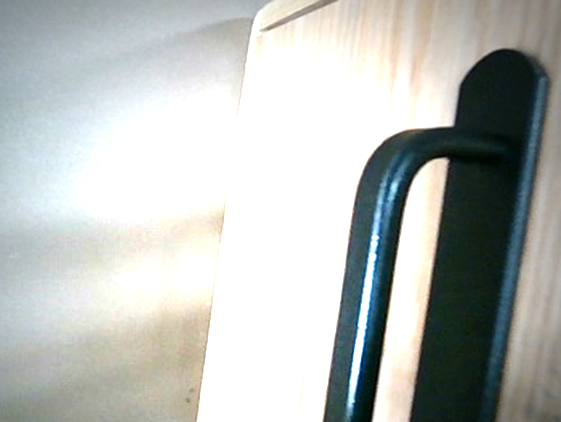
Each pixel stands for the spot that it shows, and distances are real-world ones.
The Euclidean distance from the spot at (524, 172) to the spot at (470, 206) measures 18 millimetres.
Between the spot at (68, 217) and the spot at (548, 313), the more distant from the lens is the spot at (68, 217).
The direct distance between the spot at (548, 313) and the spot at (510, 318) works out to 11 millimetres.
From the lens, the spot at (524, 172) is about 149 millimetres away.
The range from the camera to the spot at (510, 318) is 151 millimetres.
